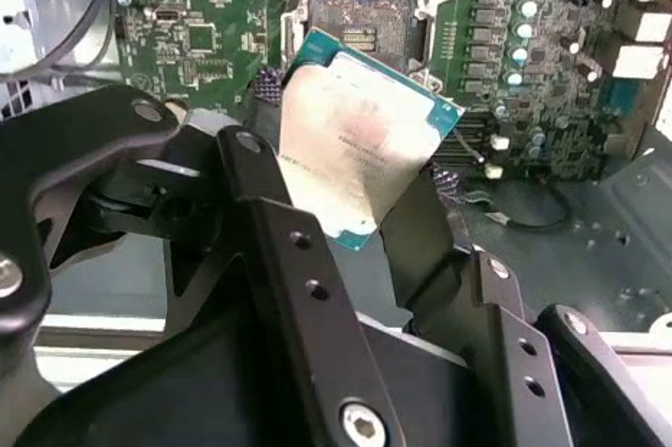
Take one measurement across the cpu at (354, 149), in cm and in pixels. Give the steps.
Real size ≈ 3.9 cm
Edge pixels: (281, 109), (410, 181)
Size in the image = √((410 − 281)² + (181 − 109)²) = 148 px
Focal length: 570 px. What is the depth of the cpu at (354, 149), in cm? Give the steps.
Distance from the camera = focal length × real size / size in the image = 570 × 3.9 / 148 = 15.0 cm
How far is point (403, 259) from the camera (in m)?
0.14
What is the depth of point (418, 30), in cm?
32.6
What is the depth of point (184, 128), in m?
0.12
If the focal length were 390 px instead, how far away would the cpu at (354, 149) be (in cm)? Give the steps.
Distance from the camera = focal length × real size / size in the image = 390 × 3.9 / 148 = 10.3 cm
